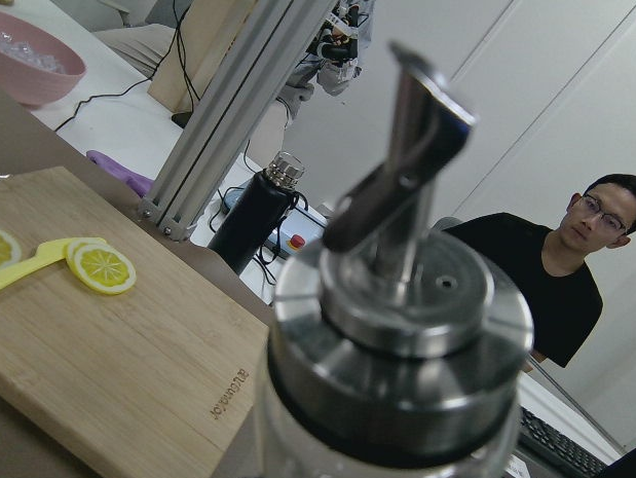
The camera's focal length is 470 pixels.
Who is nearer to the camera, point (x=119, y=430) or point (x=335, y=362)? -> Point (x=335, y=362)
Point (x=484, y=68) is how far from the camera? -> About 86.4 in
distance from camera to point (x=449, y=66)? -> About 87.7 in
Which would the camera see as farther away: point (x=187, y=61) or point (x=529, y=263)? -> Point (x=529, y=263)
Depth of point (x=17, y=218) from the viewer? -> About 17.2 in
